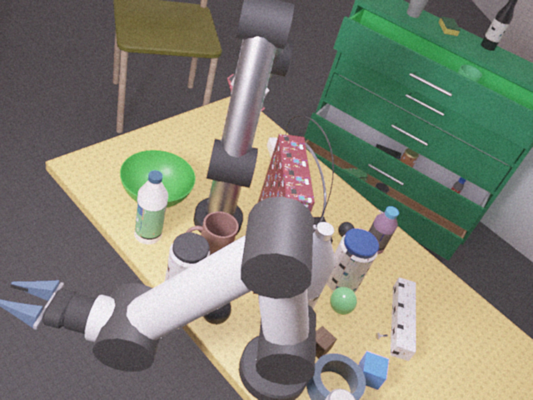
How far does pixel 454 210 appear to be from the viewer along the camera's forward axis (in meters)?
2.455

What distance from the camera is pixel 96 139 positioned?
8.575 ft

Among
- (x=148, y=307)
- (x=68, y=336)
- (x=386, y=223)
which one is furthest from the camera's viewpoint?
(x=68, y=336)

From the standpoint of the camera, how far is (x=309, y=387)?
3.735 feet

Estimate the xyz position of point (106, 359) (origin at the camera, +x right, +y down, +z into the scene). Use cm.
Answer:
(-28.2, 28.1, 102.3)

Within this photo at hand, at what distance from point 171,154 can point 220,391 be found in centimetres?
87.7

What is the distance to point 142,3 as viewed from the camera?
263.0cm

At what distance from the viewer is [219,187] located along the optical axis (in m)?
1.285

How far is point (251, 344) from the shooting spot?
1155mm

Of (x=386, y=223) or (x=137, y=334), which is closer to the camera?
(x=137, y=334)

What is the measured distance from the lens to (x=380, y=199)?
2.577 metres

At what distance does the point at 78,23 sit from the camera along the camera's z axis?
3234 mm

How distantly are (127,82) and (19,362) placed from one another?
1.583 metres

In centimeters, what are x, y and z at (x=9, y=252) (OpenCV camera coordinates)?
(-92.7, 19.1, 209.8)

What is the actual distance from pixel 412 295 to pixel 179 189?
0.612 metres

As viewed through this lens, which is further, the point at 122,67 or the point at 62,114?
the point at 62,114

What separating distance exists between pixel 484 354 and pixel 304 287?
0.655 metres
